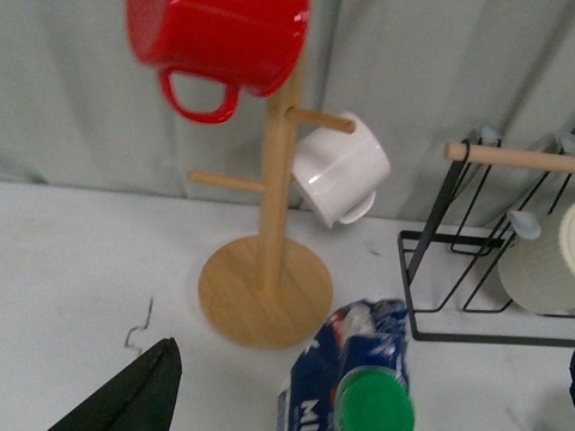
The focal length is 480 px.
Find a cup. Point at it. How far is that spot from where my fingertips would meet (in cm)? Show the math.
Where the fingertips would meet: at (365, 344), depth ≈ 10.2 cm
Cup: at (218, 14), depth ≈ 21.4 cm
Ahead = object depth - fingertip depth = 21.4 - 10.2 = 11.2 cm
Right of the fingertips ≈ -5.6 cm
Down from the fingertips ≈ -12.4 cm
Straight-line distance = √(ahead² + right² + down²) = √(11.2² + (-5.6)² + (-12.4)²) = 17.6 cm
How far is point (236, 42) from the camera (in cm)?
22.5
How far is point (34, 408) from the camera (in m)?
0.36
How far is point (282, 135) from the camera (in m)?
0.31
